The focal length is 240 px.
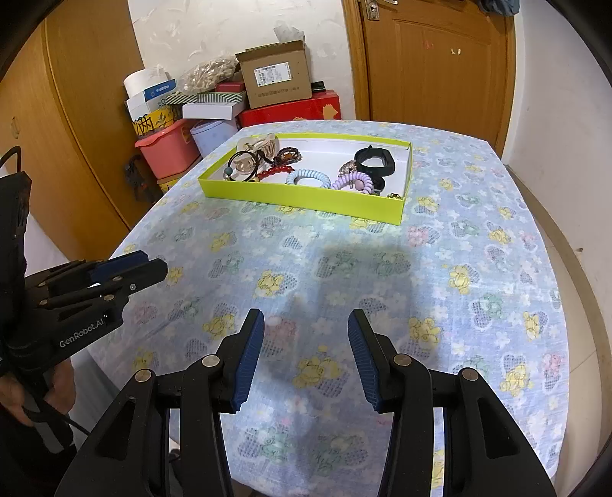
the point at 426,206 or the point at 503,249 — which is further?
the point at 426,206

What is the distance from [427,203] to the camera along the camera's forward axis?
0.802ft

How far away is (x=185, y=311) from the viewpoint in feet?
0.65

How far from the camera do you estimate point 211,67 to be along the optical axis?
0.58m

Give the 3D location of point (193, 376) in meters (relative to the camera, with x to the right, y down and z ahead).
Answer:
(-0.038, 0.041, 0.066)

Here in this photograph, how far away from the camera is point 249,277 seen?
21.4 cm

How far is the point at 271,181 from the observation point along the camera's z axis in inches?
12.48

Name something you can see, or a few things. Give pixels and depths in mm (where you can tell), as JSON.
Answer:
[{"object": "light blue coil band", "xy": [308, 174]}, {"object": "purple coil band", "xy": [354, 179]}, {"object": "black wristband", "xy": [374, 160], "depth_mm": 315}, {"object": "lime-green box", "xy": [302, 198], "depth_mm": 252}]

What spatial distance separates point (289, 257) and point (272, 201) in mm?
90

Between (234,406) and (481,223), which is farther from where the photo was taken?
(481,223)

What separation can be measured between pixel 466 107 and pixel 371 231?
1161 mm

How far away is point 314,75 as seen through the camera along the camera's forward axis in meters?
0.80

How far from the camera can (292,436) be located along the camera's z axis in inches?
4.77

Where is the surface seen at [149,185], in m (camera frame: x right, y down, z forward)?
(-0.664, -0.302, 0.815)

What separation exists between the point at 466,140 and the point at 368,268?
399 mm

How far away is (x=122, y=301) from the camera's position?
11.4 centimetres

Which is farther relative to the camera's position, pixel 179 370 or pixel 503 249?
pixel 503 249

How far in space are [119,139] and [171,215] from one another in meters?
0.75
